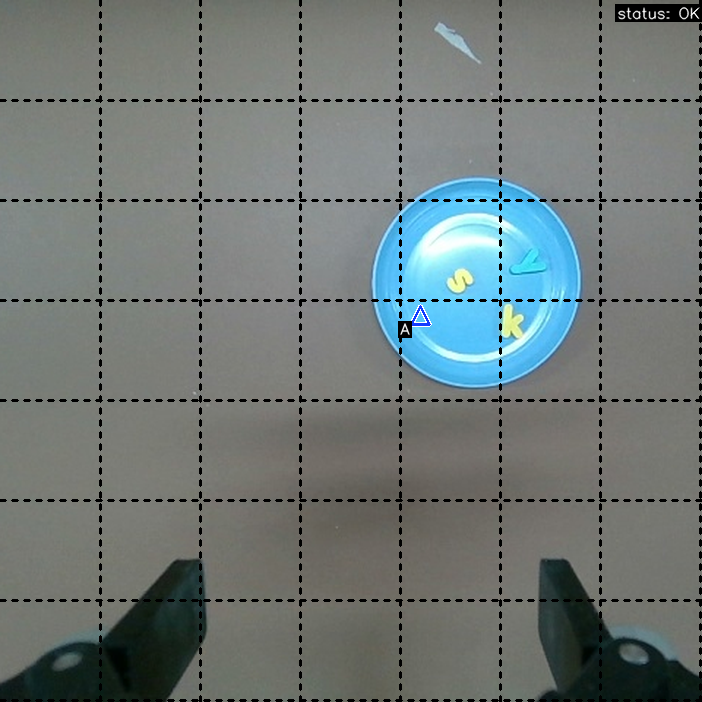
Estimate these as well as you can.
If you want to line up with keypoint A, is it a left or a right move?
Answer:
right
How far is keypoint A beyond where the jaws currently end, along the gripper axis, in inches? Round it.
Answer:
16 in along the approach axis.
